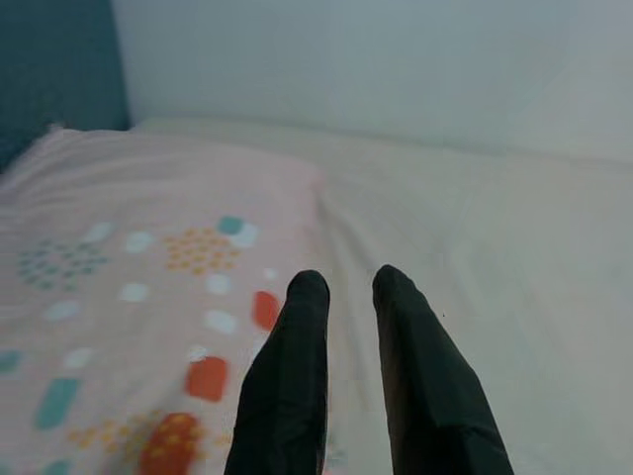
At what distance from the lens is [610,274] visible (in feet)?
1.994

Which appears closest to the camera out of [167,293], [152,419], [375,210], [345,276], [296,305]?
[296,305]

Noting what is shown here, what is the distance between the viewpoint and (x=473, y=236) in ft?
2.103

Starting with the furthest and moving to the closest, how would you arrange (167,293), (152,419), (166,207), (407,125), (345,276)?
(407,125)
(345,276)
(166,207)
(167,293)
(152,419)

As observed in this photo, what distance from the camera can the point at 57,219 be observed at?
32.4 cm

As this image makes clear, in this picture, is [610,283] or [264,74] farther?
[264,74]

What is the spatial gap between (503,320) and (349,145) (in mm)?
478

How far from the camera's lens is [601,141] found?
93.9cm

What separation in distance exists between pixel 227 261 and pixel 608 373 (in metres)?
0.440

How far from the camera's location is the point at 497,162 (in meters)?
0.889

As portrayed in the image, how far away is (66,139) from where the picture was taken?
47.5 cm

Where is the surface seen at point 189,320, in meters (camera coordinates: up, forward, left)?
(-0.055, 0.265, 0.086)

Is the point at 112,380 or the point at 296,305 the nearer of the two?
the point at 296,305

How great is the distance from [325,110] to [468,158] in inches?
12.86

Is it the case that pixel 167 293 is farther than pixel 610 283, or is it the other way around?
pixel 610 283

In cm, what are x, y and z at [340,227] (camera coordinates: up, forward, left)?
(1.3, 60.9, -3.0)

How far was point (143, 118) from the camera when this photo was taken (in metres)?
0.832

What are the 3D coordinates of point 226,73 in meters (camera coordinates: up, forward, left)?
(0.327, 0.814, 0.191)

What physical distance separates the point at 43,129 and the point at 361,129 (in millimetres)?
598

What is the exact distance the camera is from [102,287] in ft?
0.896

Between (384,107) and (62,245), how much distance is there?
0.722 meters

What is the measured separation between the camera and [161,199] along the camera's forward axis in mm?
359

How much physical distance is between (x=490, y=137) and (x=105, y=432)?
93.6cm
